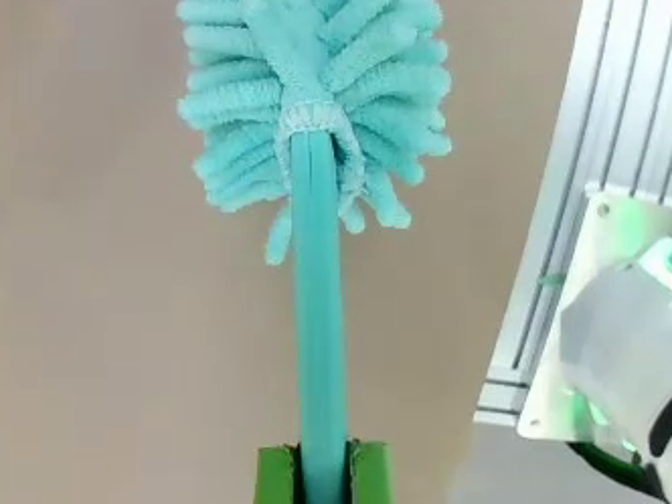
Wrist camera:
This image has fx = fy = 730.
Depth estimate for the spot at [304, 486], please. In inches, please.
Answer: The camera is 5 inches from the spot at [304, 486].
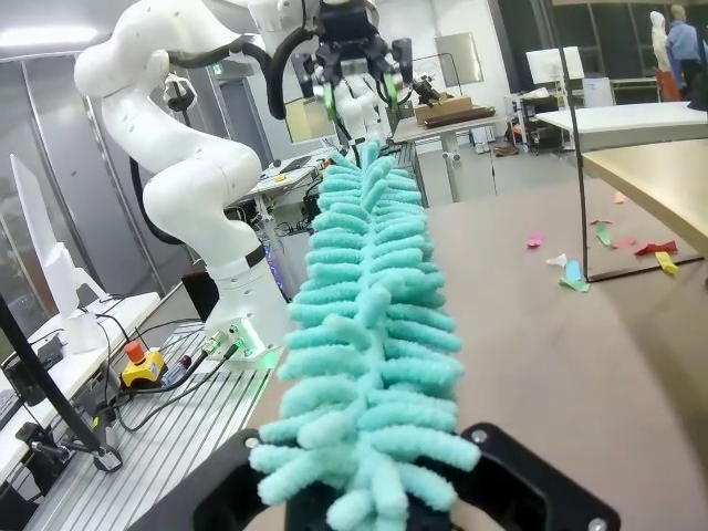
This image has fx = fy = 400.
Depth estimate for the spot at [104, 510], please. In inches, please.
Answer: The camera is 18 inches from the spot at [104, 510].
